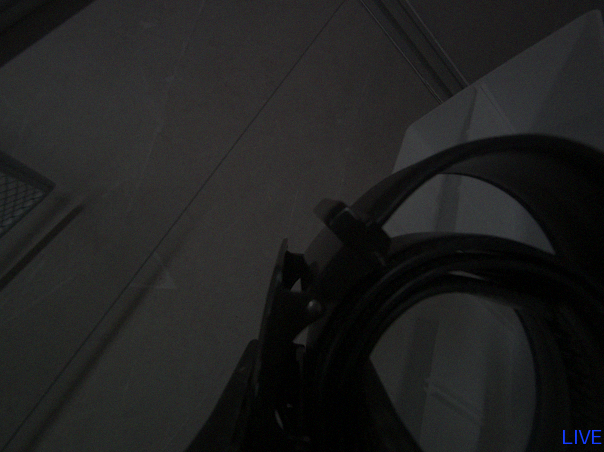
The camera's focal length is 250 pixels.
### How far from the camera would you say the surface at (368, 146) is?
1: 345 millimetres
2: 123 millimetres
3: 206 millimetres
1: 345 millimetres

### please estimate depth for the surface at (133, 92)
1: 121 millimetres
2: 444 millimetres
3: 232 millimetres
3: 232 millimetres

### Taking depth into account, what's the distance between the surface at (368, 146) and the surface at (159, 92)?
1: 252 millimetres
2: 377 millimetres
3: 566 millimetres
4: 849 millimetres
1: 252 millimetres

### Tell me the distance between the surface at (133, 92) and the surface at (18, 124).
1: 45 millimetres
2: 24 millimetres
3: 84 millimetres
3: 84 millimetres

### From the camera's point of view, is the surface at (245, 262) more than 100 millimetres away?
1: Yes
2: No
1: Yes

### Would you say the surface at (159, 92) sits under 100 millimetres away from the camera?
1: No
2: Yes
1: No

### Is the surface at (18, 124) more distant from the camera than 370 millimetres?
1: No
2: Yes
1: No

